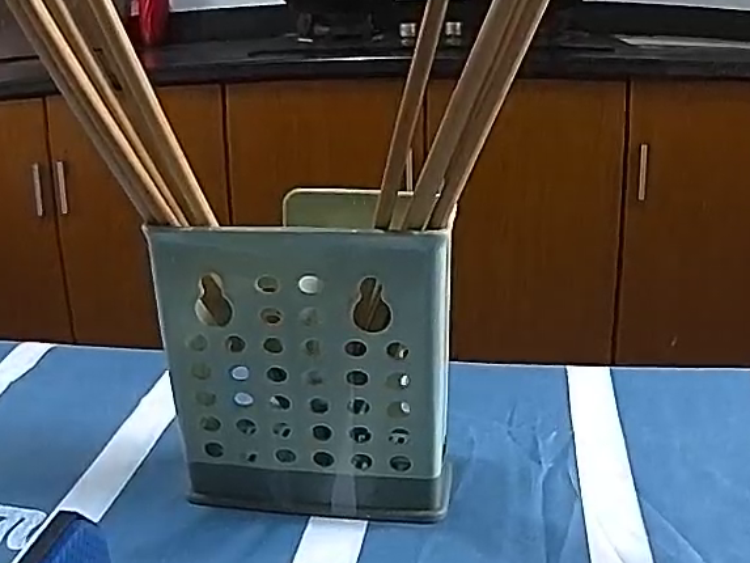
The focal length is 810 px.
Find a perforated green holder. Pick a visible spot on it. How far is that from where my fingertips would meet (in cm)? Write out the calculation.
Where the fingertips would meet: pixel (453, 505), depth ~ 12.9 cm
Perforated green holder: pixel (305, 337), depth ~ 34.5 cm
Ahead = object depth - fingertip depth = 34.5 - 12.9 = 21.6 cm
Right of the fingertips ~ -6.2 cm
Down from the fingertips ~ -1.3 cm
Distance = sqrt(ahead**2 + right**2 + down**2) = sqrt(21.6**2 + (-6.2)**2 + (-1.3)**2) = 22.5 cm
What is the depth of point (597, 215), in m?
1.54
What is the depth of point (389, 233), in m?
0.32
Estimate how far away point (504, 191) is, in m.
1.52
